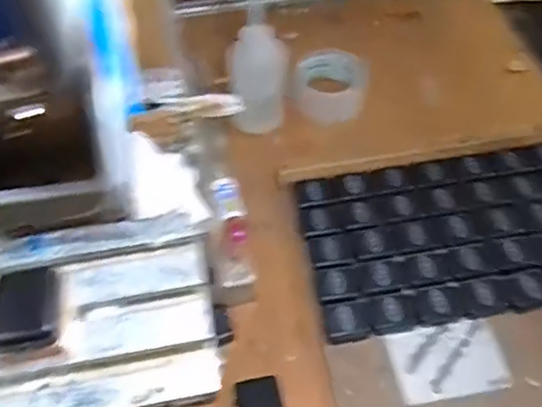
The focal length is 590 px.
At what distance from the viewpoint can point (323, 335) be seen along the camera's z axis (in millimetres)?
576

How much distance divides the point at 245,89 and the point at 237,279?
0.226 metres

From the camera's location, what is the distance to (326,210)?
64.1 cm

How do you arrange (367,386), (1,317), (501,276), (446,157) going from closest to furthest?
1. (1,317)
2. (367,386)
3. (501,276)
4. (446,157)

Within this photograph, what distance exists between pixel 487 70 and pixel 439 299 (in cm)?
37.5

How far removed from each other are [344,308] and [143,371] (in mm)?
282

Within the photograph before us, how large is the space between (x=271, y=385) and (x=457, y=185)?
30.1cm

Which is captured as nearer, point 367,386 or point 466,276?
point 367,386

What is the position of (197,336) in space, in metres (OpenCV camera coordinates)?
(-0.042, 0.076, 0.340)

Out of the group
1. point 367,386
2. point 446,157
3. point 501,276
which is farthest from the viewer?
point 446,157

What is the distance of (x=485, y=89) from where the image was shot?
76.6 cm

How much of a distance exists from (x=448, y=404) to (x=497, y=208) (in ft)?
0.722

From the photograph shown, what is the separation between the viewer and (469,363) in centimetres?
55.0

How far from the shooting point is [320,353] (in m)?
0.568

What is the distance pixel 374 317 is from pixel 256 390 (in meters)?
0.131

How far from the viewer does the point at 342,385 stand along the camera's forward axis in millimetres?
549

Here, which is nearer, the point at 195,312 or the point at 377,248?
the point at 195,312

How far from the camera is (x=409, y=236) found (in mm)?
619

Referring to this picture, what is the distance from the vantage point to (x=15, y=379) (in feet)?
1.071

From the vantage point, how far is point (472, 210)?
0.638 metres

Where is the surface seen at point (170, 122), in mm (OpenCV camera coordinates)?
(-93, -75, 540)

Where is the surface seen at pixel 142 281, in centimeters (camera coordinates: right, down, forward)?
(-7.9, 4.8, 36.5)

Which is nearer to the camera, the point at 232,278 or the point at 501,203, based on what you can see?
the point at 232,278
